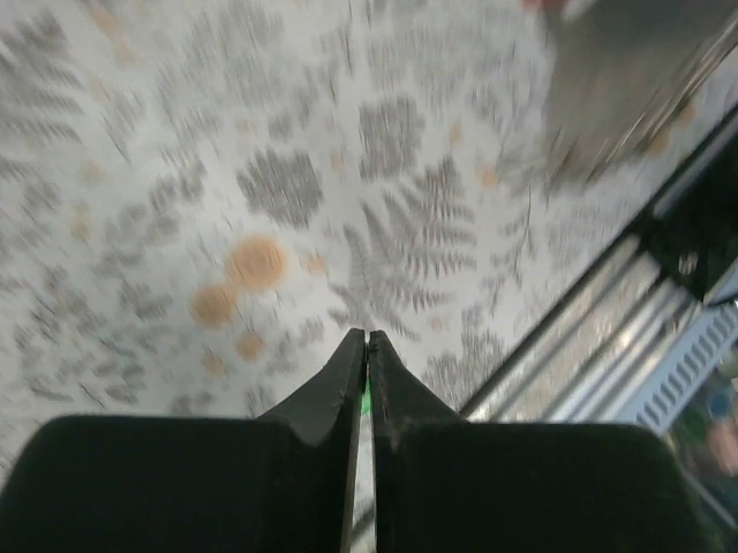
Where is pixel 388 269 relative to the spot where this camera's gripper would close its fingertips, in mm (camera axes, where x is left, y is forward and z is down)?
(-16, 185, -29)

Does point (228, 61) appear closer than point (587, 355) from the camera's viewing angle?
Yes

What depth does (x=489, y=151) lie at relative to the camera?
35.7 centimetres

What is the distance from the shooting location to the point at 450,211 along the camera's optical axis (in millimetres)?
347

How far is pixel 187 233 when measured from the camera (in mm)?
312

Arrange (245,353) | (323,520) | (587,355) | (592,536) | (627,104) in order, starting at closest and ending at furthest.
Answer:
(592,536), (323,520), (245,353), (587,355), (627,104)

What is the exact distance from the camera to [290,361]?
31.7 cm

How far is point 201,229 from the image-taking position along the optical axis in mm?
314

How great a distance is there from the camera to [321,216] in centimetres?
32.9

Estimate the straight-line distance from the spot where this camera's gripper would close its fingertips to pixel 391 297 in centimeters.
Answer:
18.5

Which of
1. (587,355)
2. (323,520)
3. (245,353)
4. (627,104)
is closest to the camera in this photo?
(323,520)

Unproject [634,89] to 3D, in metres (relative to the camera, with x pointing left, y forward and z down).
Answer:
(-0.229, 0.386, -0.169)

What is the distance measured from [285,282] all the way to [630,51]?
0.36m

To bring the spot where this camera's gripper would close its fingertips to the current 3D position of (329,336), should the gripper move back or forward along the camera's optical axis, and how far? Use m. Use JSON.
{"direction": "forward", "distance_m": 0.174}

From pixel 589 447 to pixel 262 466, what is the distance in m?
0.03

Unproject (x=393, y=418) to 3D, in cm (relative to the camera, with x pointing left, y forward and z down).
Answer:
(-0.4, 7.8, 2.4)

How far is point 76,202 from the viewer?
301 mm

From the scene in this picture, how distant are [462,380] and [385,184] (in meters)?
0.16

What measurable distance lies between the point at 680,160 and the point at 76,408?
511 mm

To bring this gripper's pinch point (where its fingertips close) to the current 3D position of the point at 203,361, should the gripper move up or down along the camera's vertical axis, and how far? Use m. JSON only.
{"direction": "down", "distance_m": 0.035}

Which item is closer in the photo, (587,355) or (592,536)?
(592,536)

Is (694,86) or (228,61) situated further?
(694,86)

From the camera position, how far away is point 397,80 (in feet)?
1.14

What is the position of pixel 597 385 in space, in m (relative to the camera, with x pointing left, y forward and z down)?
(-0.181, 0.356, 0.082)

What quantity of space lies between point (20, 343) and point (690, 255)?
0.51m

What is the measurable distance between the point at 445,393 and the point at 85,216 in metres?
0.28

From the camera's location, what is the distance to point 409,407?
0.276 ft
